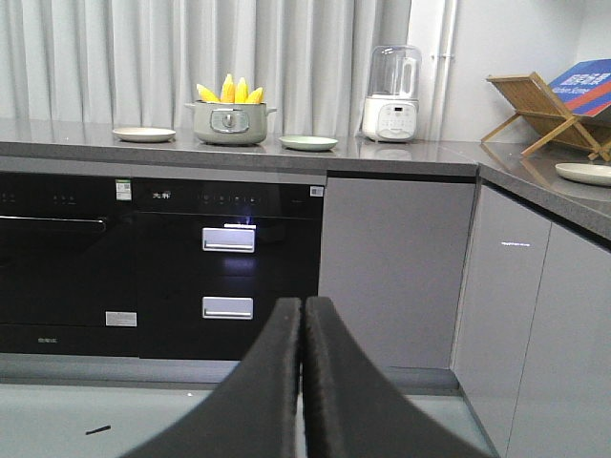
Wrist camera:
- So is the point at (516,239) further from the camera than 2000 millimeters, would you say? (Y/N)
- N
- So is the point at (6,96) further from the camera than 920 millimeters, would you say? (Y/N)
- Y
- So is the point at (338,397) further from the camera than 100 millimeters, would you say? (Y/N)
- N
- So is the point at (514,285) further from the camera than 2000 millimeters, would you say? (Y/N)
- N
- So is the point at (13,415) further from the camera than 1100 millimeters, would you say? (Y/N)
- Y
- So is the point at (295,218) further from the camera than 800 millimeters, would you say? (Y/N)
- Y
